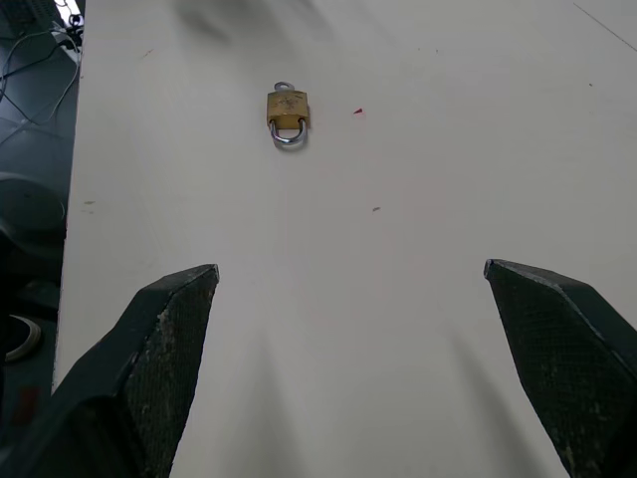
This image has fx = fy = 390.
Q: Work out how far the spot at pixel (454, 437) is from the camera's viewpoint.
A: 5.0 inches
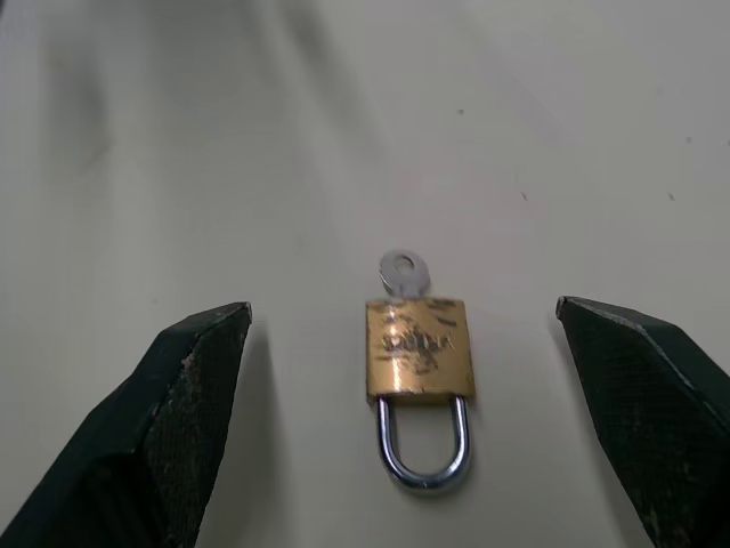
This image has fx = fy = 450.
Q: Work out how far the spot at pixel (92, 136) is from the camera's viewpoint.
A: 5.9 inches
